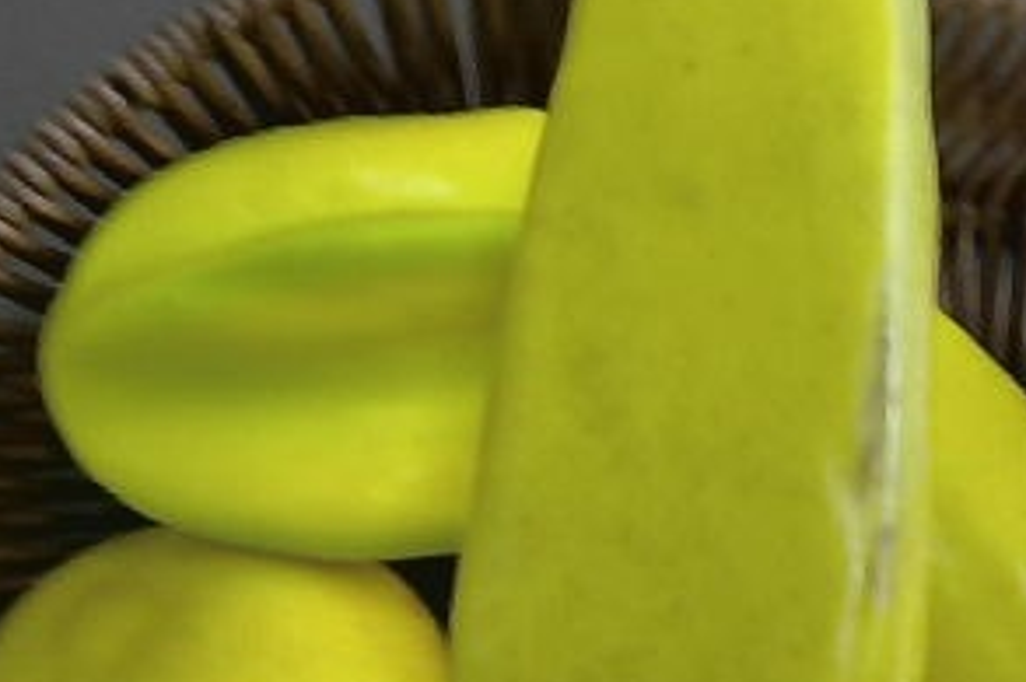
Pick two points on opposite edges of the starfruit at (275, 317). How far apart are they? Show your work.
Real span ≈ 6.4 cm
Opposite edges: (233, 542), (311, 126)
Apparent span = sqrt((311 - 233)^2 + (542 - 126)^2) = 423 px
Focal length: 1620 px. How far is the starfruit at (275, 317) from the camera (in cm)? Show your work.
Distance from the camera = focal length * real span / apparent span = 1620 * 6.4 / 423 = 24.5 cm
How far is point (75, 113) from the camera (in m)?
0.248
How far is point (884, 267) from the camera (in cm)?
13.6
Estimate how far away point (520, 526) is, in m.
0.137
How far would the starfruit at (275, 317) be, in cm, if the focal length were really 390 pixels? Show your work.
Distance from the camera = focal length * real span / apparent span = 390 * 6.4 / 423 = 5.9 cm
